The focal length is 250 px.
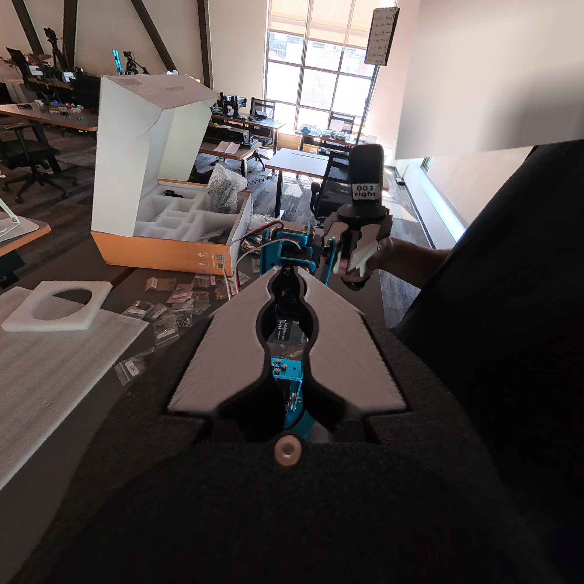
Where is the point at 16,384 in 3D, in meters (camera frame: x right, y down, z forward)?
(-0.392, 0.131, 0.349)

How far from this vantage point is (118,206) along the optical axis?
0.466 m

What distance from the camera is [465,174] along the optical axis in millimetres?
2848

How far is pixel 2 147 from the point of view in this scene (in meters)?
2.418

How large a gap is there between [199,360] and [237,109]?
4750mm

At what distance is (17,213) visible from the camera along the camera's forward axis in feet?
8.149

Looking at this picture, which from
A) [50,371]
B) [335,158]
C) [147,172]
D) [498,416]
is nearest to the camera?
[498,416]

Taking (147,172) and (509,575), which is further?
(147,172)

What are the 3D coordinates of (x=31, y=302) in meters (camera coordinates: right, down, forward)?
(-0.463, 0.019, 0.436)

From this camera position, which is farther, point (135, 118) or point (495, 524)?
point (135, 118)

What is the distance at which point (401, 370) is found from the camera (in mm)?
74

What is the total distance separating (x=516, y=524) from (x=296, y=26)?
681.1 cm

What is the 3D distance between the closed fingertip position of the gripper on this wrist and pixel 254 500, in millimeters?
120

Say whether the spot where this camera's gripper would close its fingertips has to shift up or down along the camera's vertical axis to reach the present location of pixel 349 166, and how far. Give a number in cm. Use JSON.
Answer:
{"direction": "up", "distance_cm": 15.9}

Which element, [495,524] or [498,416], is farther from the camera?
[498,416]

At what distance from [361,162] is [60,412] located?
1.729 feet

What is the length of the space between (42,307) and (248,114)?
477.9 cm

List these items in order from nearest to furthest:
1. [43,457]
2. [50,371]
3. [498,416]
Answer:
[498,416]
[43,457]
[50,371]

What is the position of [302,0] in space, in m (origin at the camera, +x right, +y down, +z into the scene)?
(0.193, -5.214, 4.386)

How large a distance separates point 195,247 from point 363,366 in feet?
1.700

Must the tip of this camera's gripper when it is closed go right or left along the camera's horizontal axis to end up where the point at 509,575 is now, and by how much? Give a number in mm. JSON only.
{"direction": "right", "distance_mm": 33}

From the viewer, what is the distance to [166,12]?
465.8 centimetres

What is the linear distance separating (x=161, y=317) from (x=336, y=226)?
0.366 m

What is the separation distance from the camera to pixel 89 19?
4879mm

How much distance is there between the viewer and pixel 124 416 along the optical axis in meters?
0.061

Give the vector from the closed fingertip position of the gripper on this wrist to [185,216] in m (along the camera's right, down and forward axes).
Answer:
(-0.278, -0.182, 0.485)

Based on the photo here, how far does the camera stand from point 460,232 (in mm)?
2689
